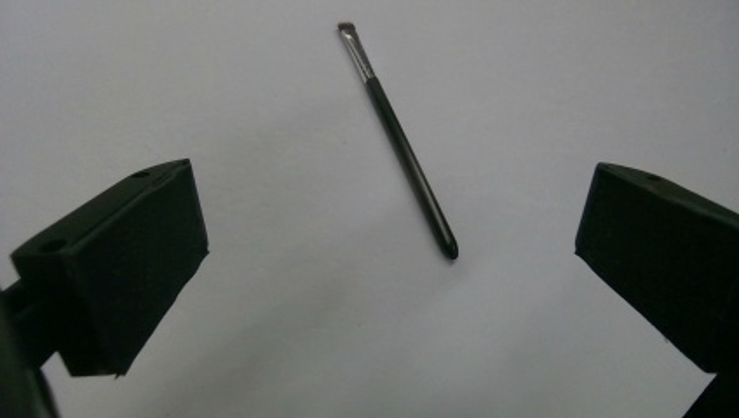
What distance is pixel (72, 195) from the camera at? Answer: The distance from the camera to pixel (72, 195) is 6.2 in.
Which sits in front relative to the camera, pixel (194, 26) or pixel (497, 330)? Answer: Of pixel (194, 26) and pixel (497, 330), the one in front from the camera's view is pixel (497, 330).
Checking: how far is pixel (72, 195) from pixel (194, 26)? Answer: A string stretched from pixel (72, 195) to pixel (194, 26) would measure 4.4 in.
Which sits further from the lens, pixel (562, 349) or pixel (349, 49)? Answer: Checking pixel (349, 49) against pixel (562, 349), the farther from the camera turns out to be pixel (349, 49).
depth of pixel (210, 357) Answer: Measured from the camera, pixel (210, 357) is 5.3 in away.
